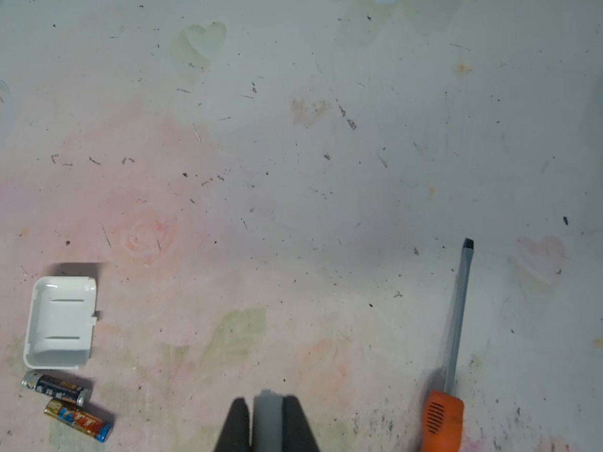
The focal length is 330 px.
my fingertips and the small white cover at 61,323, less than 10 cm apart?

no

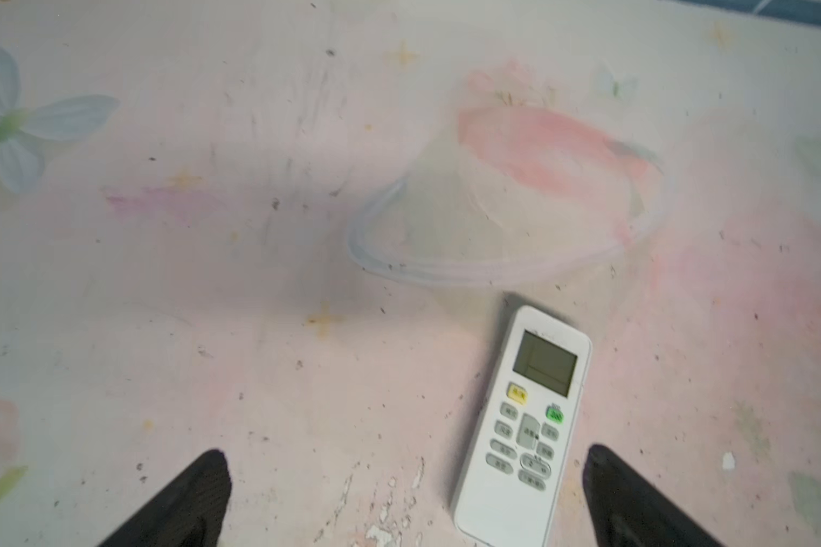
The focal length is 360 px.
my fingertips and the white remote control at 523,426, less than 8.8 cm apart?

no

